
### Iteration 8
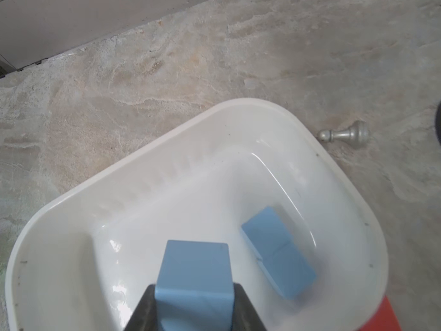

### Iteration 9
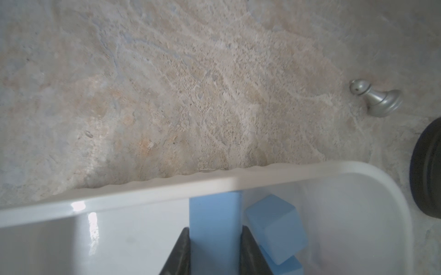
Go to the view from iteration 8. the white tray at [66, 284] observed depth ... 17.9 cm
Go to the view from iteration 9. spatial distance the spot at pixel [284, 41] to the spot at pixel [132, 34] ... 13.4 cm
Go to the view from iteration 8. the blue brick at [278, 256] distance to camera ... 18.2 cm
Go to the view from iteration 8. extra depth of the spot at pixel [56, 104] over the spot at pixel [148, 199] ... 4.5 cm
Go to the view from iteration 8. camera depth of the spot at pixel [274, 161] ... 23.8 cm
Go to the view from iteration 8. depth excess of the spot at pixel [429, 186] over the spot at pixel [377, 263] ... 8.1 cm
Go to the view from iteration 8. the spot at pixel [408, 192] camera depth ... 23.1 cm
